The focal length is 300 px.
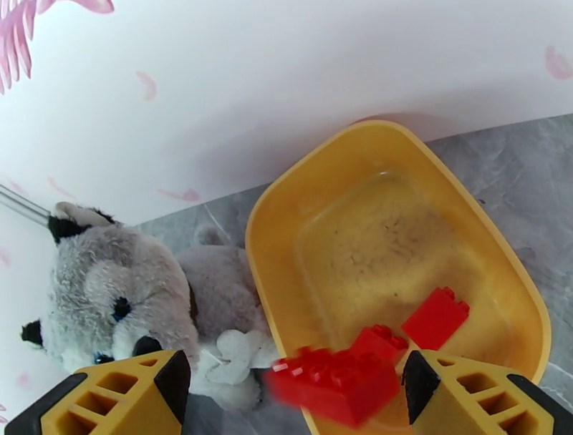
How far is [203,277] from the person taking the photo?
0.205 meters

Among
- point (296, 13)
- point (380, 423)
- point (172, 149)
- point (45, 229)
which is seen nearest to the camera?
point (296, 13)

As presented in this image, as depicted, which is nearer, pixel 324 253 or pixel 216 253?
pixel 216 253

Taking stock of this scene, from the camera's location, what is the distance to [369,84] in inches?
8.45

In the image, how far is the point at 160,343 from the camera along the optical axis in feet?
0.425

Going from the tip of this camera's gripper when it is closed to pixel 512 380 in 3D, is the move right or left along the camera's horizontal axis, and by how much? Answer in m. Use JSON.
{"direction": "right", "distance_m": 0.061}

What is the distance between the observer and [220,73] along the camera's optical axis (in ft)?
0.705

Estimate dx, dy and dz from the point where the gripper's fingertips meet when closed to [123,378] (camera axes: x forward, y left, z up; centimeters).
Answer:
(-2.4, 5.1, 0.4)

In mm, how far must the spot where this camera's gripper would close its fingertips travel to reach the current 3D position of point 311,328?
157

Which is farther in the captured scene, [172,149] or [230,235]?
[230,235]

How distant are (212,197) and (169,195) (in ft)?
0.228

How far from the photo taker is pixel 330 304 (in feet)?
0.842

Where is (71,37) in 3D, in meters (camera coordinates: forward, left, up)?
(0.159, 0.189, 0.155)

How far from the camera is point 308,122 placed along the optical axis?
0.264m

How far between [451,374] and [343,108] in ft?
0.732

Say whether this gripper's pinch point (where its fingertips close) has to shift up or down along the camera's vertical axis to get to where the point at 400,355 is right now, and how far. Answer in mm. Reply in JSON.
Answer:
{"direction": "down", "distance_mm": 44}

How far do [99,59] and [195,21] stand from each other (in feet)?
0.334

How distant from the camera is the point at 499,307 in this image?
0.570 feet

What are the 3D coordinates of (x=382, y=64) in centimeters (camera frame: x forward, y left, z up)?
(19.4, -6.6, 11.5)

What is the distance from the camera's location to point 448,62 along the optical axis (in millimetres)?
180

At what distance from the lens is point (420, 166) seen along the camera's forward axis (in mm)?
217

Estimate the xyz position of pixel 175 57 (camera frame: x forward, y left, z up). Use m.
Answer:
(0.198, 0.093, 0.128)

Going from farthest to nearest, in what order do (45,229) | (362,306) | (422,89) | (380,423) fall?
1. (45,229)
2. (362,306)
3. (422,89)
4. (380,423)

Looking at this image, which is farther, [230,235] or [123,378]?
[230,235]

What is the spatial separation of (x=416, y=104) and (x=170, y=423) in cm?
26.4

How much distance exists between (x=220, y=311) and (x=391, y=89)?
210 mm

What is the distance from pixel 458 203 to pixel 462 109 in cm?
10.0
